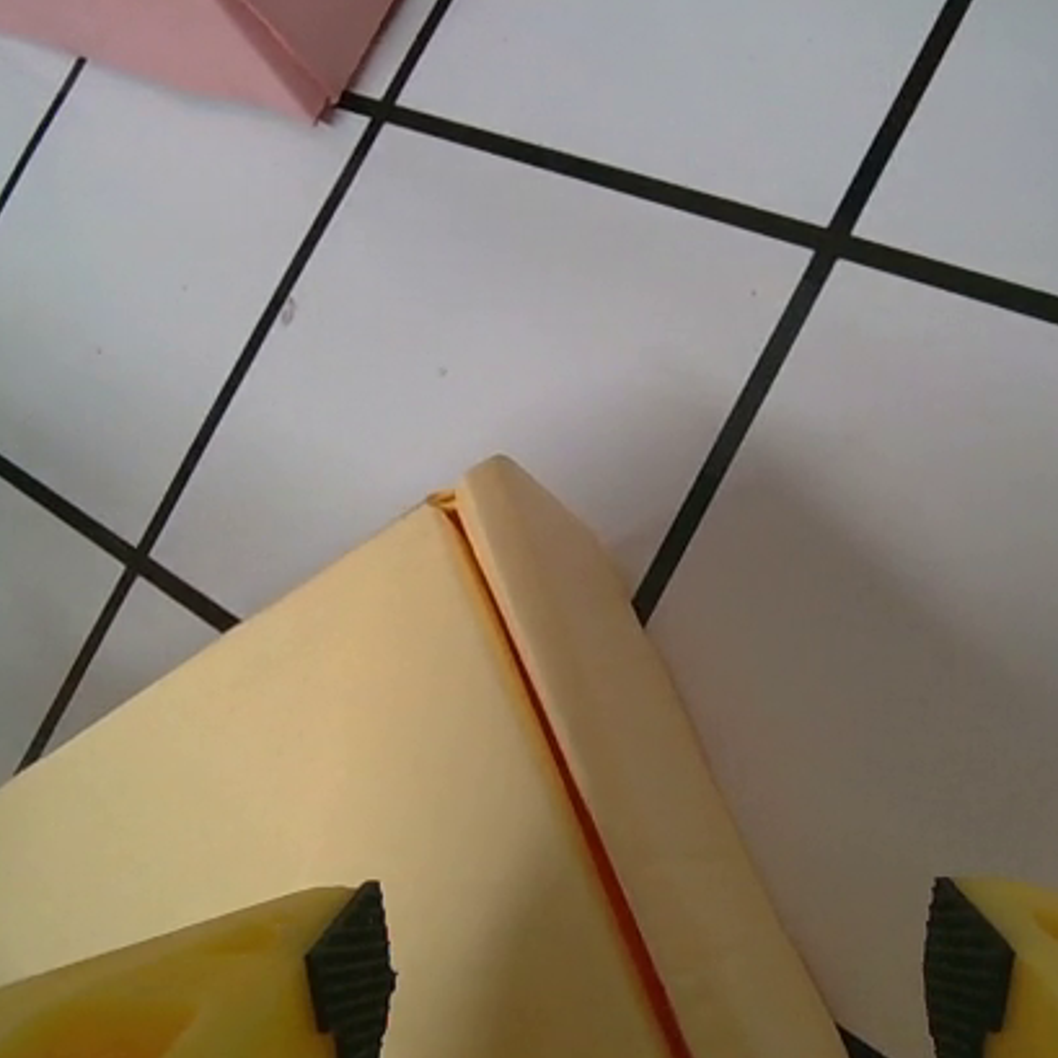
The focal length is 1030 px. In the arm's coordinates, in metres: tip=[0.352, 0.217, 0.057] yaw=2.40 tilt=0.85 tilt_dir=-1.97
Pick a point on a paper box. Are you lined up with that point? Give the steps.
Paper box: pixel (453, 725)
Going straight down, the gripper lands at: (670, 937)
Gap right in the picture ~ -0.024 m
Gap up in the picture ~ 0.022 m
Picture right, in the arm's axes = (cos(yaw), sin(yaw)) = (cos(2.40), sin(2.40)) = (-0.737, 0.675)
Picture up, in the arm's axes = (-sin(yaw), cos(yaw)) = (-0.675, -0.737)
Move = gap right * picture right + gap up * picture up = -0.024 * (-0.737, 0.675) + 0.022 * (-0.675, -0.737) = (0.003, -0.032) m
New position = tip + move = (0.352, 0.217) + (0.003, -0.032) = (0.355, 0.185) m
Length of the move = sqrt(0.003**2 + (-0.032)**2) = 0.032 m
Lined up (within 0.02 m)? 0.032 >= 0.02, so no
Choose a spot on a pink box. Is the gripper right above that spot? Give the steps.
Pink box: pixel (262, 19)
Going straight down, the gripper lands at: (670, 937)
Gap right in the picture ~ -0.077 m
Gap up in the picture ~ 0.154 m
Picture right, in the arm's axes = (cos(yaw), sin(yaw)) = (cos(2.40), sin(2.40)) = (-0.737, 0.675)
Picture up, in the arm's axes = (-sin(yaw), cos(yaw)) = (-0.675, -0.737)
Move = gap right * picture right + gap up * picture up = -0.077 * (-0.737, 0.675) + 0.154 * (-0.675, -0.737) = (-0.047, -0.165) m
New position = tip + move = (0.352, 0.217) + (-0.047, -0.165) = (0.305, 0.052) m
Length of the move = sqrt((-0.047)**2 + (-0.165)**2) = 0.172 m
Lined up (within 0.02 m)? 0.172 >= 0.02, so no
